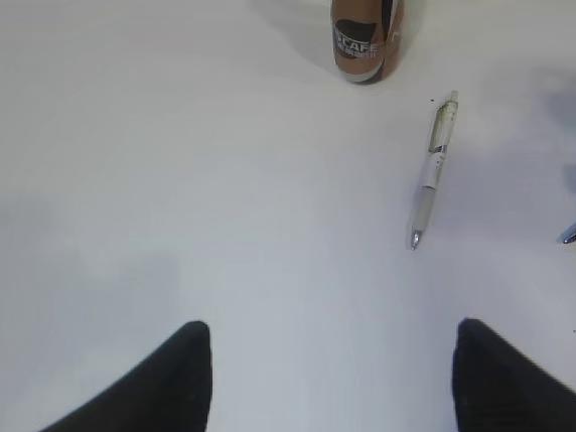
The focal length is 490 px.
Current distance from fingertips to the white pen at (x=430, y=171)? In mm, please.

roughly 319 mm

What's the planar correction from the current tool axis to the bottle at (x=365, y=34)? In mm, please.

28 mm right, then 72 mm up

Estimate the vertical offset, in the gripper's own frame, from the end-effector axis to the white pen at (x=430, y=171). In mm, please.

35 mm down

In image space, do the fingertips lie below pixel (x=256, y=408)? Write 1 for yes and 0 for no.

0

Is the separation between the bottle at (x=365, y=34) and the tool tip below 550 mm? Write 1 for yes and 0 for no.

1

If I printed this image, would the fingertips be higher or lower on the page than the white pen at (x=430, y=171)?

lower

